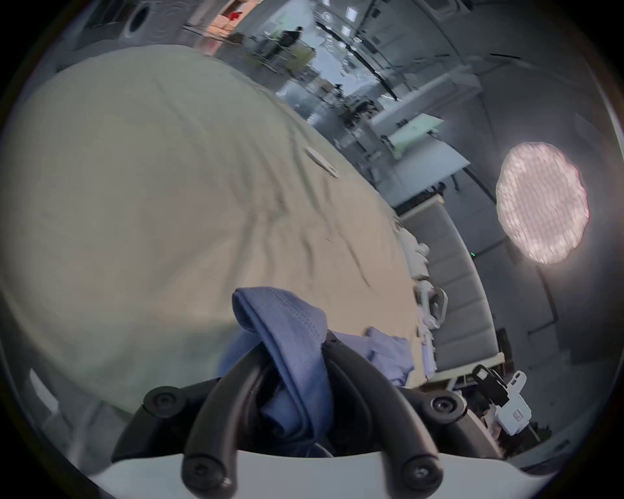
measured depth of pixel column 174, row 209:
190 mm
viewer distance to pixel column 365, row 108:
4981 mm
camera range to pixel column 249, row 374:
63 mm
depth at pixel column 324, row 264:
365 mm
